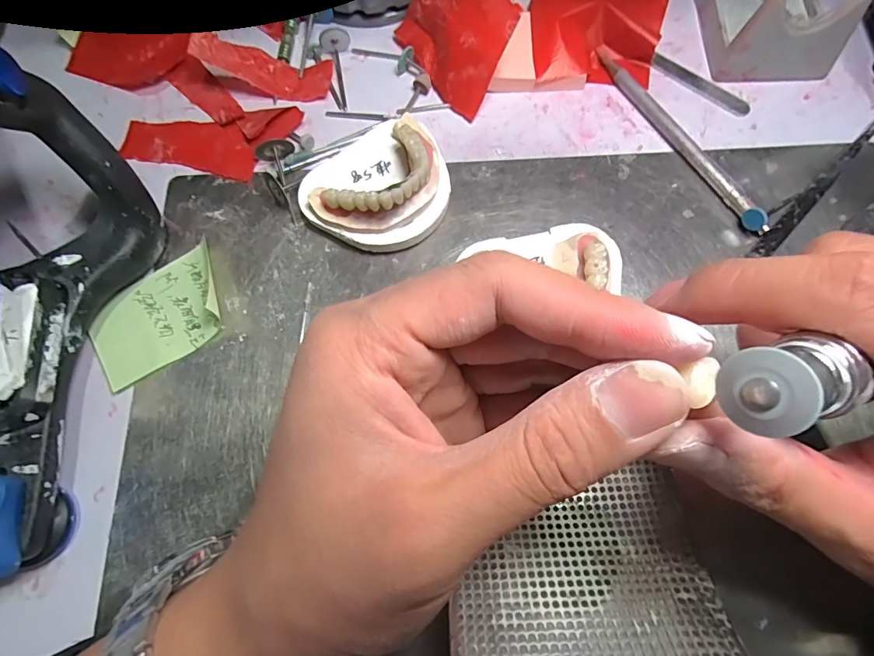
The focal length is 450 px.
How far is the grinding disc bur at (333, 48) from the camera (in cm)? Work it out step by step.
Endpoints: (322, 31), (347, 109)
Physical size ≈ 4.9 cm
Size in the image = √((347 - 322)² + (109 - 31)²) = 82 px
Distance = focal length × physical size / size in the image = 450 × 4.9 / 82 = 26.9 cm
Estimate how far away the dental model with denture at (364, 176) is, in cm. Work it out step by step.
Endpoints: (311, 224), (436, 141)
Physical size ≈ 7.6 cm
Size in the image = √((436 - 311)² + (224 - 141)²) = 150 px
Distance = focal length × physical size / size in the image = 450 × 7.6 / 150 = 22.8 cm
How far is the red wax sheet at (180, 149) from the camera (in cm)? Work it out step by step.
Endpoints: (127, 131), (255, 157)
Physical size ≈ 7.5 cm
Size in the image = √((255 - 127)² + (157 - 131)²) = 131 px
Distance = focal length × physical size / size in the image = 450 × 7.5 / 131 = 25.8 cm
